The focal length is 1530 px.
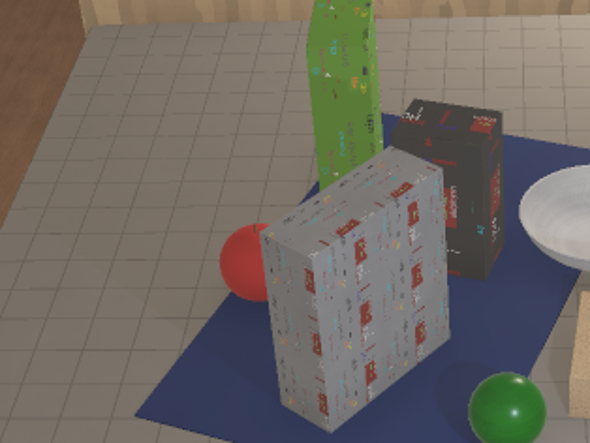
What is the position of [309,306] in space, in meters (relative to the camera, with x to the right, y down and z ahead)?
(0.012, 0.070, 1.257)

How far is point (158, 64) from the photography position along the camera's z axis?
74.63 inches

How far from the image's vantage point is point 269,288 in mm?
1287

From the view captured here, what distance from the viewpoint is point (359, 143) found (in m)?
1.574

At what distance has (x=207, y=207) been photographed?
1.634 meters

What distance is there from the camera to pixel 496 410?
1.254m

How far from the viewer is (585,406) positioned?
1310mm

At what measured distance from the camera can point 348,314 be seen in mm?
1285

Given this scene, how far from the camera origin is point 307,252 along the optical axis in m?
1.227

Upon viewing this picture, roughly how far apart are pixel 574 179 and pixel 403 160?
0.302 meters

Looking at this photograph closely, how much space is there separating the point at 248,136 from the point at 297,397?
47.7cm

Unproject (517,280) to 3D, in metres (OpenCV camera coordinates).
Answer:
(0.217, 0.058, 1.480)

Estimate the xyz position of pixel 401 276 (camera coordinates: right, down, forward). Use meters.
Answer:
(0.092, 0.048, 1.322)

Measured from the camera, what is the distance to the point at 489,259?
58.46 inches
